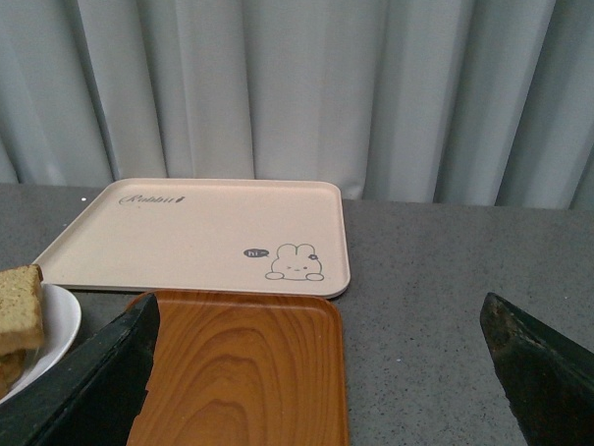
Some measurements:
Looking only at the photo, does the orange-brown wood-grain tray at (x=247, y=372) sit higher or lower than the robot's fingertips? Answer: lower
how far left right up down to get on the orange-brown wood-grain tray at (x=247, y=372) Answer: left by 3.7 cm and down by 22.5 cm
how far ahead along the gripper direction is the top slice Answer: 17.2 cm
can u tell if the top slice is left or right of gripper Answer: left
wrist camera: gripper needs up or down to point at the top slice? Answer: down
